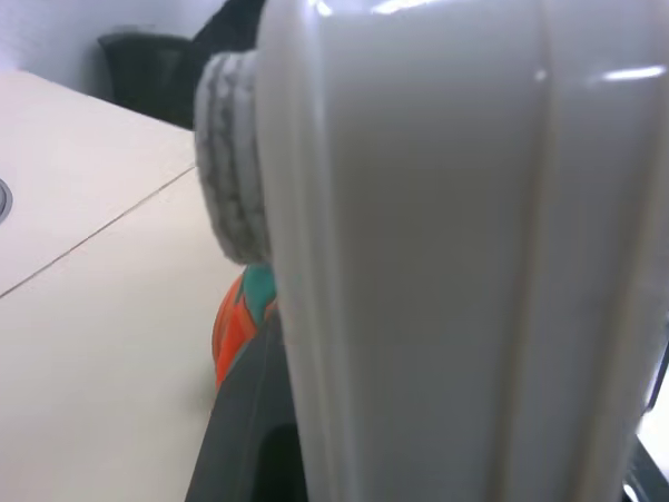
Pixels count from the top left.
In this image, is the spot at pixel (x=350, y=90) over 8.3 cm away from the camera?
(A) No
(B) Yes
(A) No
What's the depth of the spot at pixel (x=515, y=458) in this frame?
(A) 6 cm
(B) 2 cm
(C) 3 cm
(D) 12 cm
(A) 6 cm
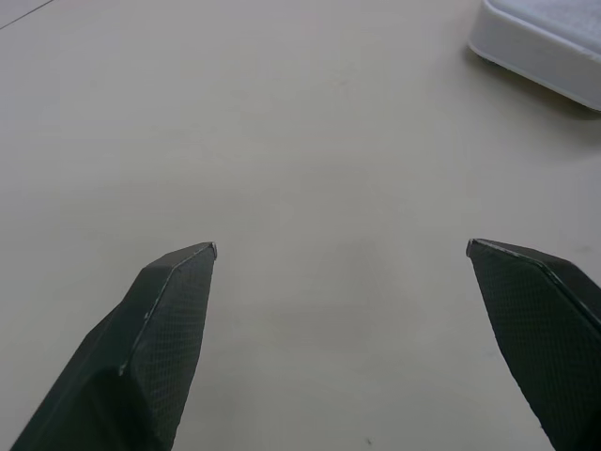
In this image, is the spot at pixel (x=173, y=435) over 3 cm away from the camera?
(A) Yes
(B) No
(A) Yes
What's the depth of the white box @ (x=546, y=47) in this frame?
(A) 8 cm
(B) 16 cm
(B) 16 cm
